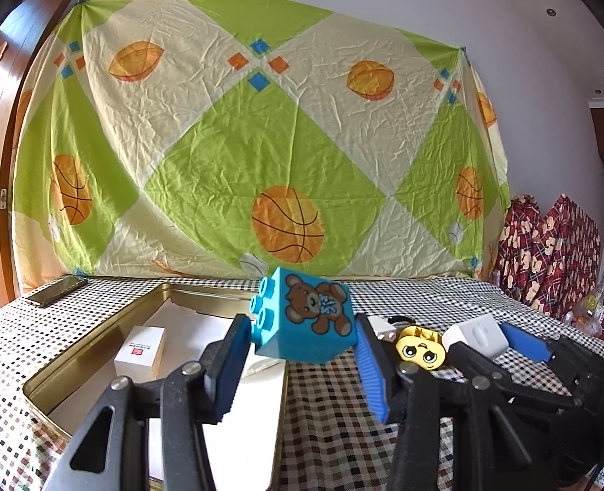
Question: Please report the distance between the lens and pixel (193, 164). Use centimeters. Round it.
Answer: 45

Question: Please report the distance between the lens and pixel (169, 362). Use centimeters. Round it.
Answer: 22

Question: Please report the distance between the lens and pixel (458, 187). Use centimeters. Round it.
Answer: 61

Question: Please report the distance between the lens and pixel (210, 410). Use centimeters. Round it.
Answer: 6

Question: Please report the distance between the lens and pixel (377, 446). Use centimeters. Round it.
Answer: 15

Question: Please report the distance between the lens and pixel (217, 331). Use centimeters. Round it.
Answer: 31

